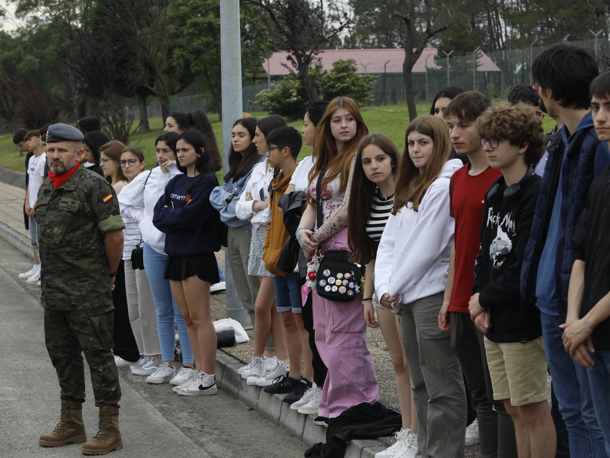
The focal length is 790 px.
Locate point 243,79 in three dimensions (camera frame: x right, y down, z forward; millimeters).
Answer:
(-4147, -10115, 53435)

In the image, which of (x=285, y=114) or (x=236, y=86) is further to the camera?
(x=285, y=114)

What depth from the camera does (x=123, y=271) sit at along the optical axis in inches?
320

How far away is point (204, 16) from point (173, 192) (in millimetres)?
41410

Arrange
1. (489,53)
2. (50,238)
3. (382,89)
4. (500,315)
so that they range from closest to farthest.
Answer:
(500,315), (50,238), (489,53), (382,89)

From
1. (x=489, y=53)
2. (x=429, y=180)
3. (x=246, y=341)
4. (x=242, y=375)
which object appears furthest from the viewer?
(x=489, y=53)

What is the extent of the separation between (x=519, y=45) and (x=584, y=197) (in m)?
54.5

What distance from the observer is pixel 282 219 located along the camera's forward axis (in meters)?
5.92

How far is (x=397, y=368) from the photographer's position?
4.93 metres

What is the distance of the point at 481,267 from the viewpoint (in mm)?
3837

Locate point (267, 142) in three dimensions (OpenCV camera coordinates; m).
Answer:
(-0.29, -0.67, 6.07)

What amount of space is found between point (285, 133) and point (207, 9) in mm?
41875

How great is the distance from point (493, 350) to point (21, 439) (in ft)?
12.2

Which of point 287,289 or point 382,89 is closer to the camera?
point 287,289

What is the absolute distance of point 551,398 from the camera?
518 centimetres

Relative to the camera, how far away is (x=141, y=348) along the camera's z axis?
25.4 ft

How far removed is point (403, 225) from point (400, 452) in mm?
1374

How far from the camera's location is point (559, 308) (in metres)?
3.40

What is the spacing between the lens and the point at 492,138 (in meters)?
3.70

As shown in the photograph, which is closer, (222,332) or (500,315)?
(500,315)

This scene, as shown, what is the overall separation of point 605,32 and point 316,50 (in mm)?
8393

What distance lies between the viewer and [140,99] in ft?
157

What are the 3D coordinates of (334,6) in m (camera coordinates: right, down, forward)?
(0.53, -3.97, 14.06)
